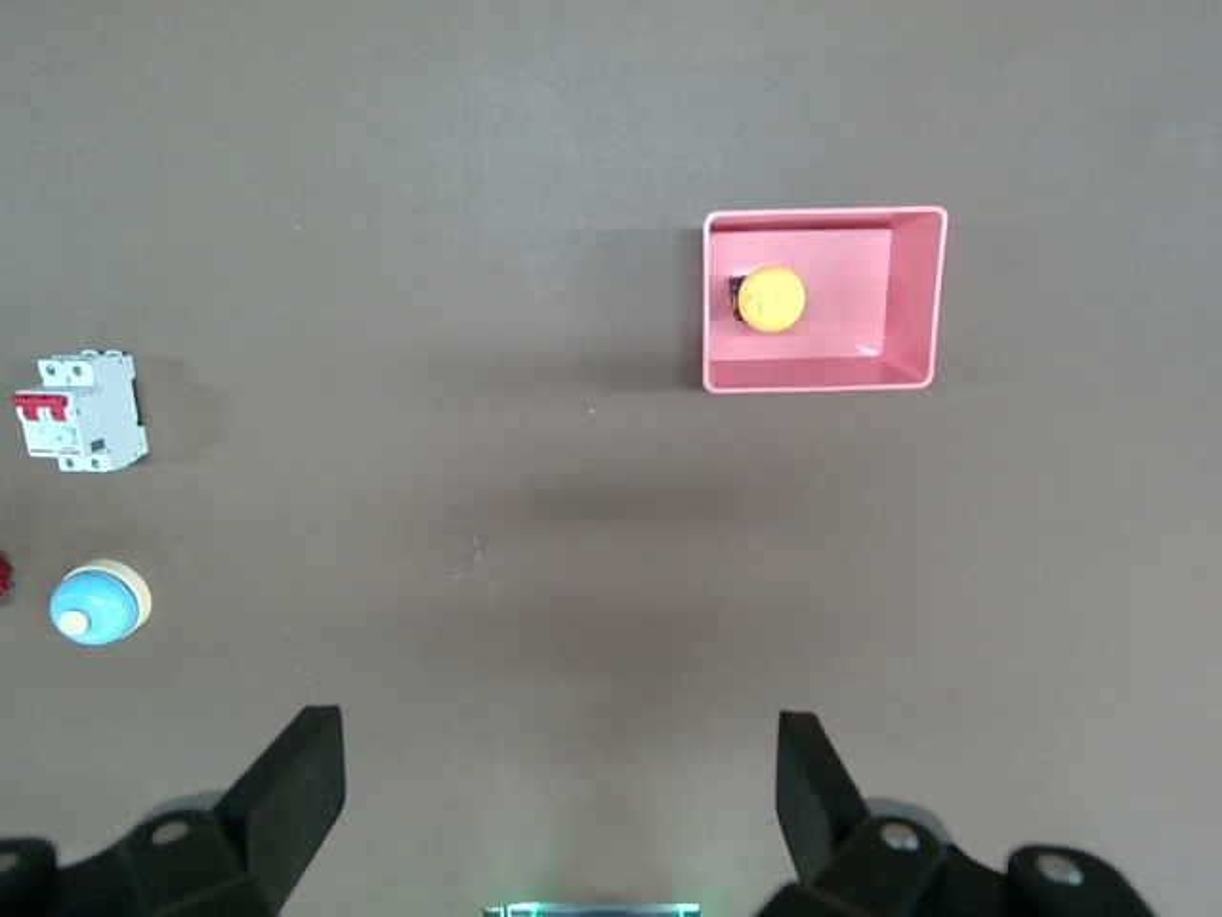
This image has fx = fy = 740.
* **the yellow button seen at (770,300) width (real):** 39 millimeters
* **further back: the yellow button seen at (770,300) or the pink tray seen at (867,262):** The pink tray
